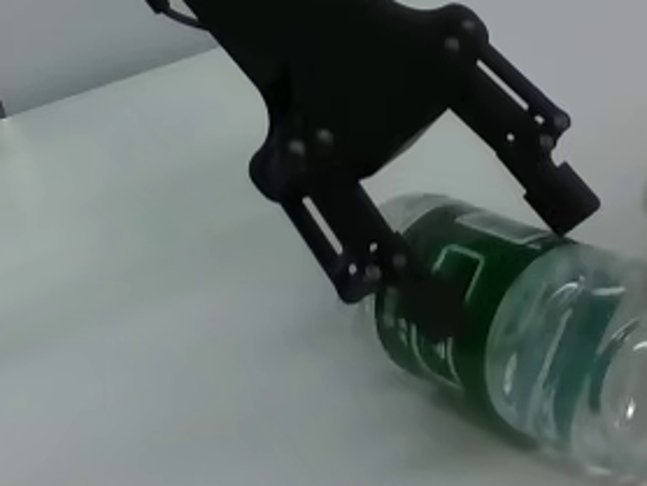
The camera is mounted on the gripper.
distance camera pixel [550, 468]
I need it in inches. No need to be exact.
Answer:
The camera is 17 inches from pixel [550, 468].
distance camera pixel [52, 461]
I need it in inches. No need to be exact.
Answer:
The camera is 20 inches from pixel [52, 461].
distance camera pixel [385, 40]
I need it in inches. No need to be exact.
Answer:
The camera is 16 inches from pixel [385, 40].
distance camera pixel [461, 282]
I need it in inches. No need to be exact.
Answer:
The camera is 17 inches from pixel [461, 282].
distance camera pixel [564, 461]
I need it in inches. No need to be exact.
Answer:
The camera is 17 inches from pixel [564, 461].
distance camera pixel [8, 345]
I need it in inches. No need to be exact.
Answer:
The camera is 23 inches from pixel [8, 345].
